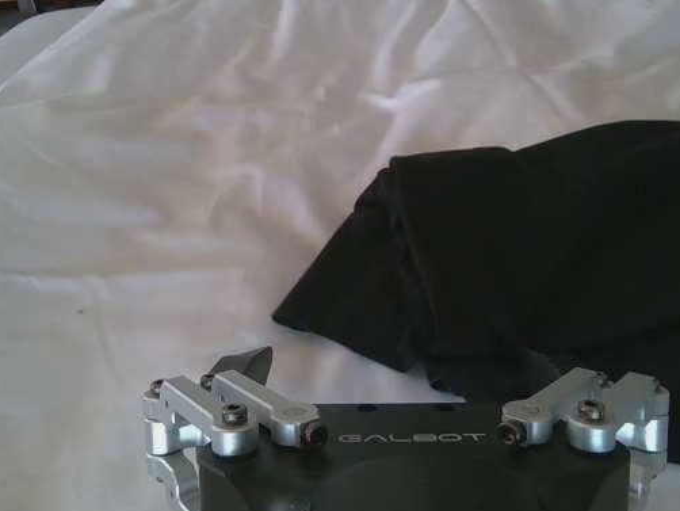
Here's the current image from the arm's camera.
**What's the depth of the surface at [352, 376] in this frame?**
23.1 cm

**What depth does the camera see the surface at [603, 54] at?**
44.8 cm

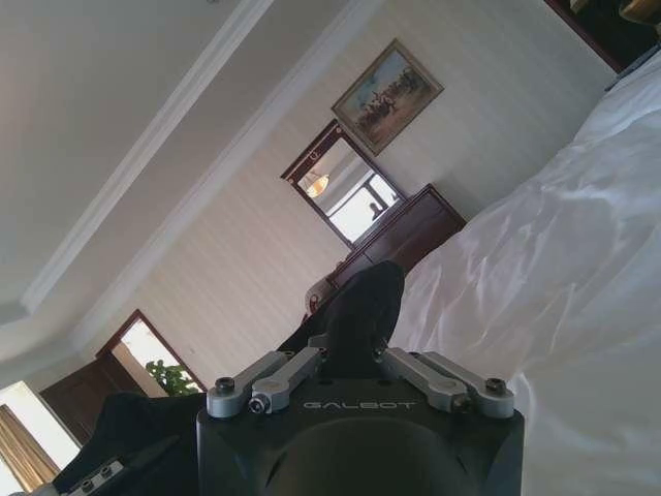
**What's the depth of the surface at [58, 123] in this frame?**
237.1 cm

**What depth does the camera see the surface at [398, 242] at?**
322.2 cm

